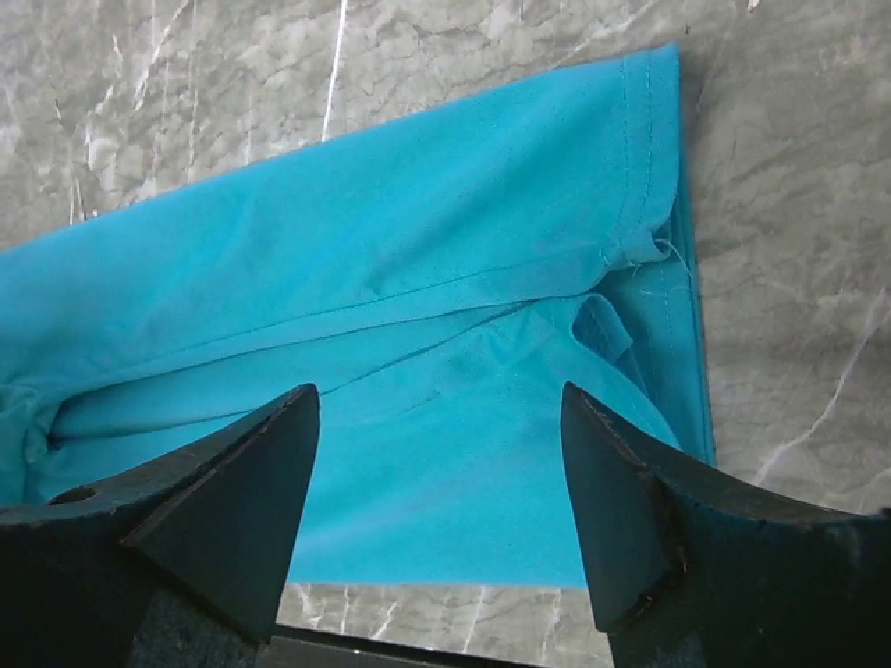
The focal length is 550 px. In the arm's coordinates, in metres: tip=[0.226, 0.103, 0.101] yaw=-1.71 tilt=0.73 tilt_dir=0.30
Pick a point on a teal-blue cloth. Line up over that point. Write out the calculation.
Teal-blue cloth: at (453, 260)
Spot straight below the gripper: (516, 336)
Offset right in the picture ≈ -0.028 m
Offset up in the picture ≈ 0.029 m
Picture right, in the arm's axes = (cos(yaw), sin(yaw)) = (cos(-1.71), sin(-1.71)) = (-0.139, -0.990)
Picture up, in the arm's axes = (-sin(yaw), cos(yaw)) = (0.990, -0.139)
Move = offset right × picture right + offset up × picture up = -0.028 × (-0.139, -0.990) + 0.029 × (0.990, -0.139) = (0.033, 0.024) m
Target = tip + move = (0.226, 0.103) + (0.033, 0.024) = (0.259, 0.127) m
Length of the move = √(0.033² + 0.024²) = 0.041 m
Already lined up (within 0.02 m)? 0.041 ≥ 0.02, so no
